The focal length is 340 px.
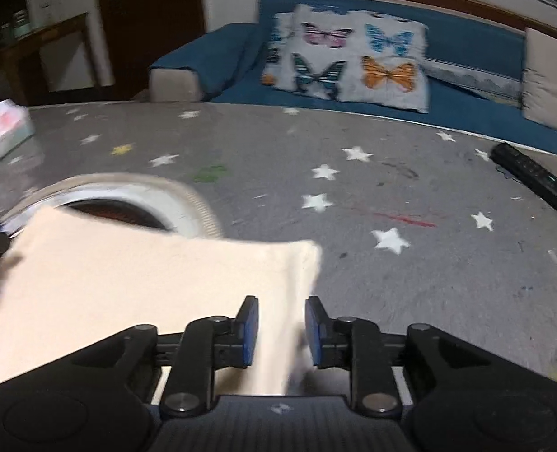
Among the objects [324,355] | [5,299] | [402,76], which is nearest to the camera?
[324,355]

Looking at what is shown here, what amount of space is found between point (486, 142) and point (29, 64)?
10.108 ft

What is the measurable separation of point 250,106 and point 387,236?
0.278m

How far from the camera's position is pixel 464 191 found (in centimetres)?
29.6

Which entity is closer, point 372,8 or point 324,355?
point 324,355

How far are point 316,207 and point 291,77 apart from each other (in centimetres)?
111.7

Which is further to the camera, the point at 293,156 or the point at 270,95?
the point at 270,95

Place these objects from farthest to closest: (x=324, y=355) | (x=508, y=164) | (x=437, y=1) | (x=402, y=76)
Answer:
(x=437, y=1) > (x=402, y=76) > (x=508, y=164) > (x=324, y=355)

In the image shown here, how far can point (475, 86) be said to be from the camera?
1.327m

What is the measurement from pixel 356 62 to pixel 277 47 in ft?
1.438

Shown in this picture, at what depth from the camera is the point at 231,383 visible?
6.72 inches

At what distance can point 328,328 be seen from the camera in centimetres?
10.2

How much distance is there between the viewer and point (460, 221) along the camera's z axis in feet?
0.870

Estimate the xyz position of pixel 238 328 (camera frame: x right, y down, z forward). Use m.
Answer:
(-0.013, 0.032, 0.102)

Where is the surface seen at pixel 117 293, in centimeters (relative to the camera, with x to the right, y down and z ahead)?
(-11.7, 4.9, 22.1)

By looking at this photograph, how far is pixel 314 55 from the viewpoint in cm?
120.8

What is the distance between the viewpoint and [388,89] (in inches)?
45.15

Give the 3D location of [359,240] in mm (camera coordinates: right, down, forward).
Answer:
(62, 12, 255)

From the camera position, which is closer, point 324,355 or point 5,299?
point 324,355

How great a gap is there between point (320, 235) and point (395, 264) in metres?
0.062

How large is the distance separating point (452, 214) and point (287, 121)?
228 mm

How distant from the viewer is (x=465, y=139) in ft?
1.212

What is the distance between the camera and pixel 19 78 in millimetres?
1425
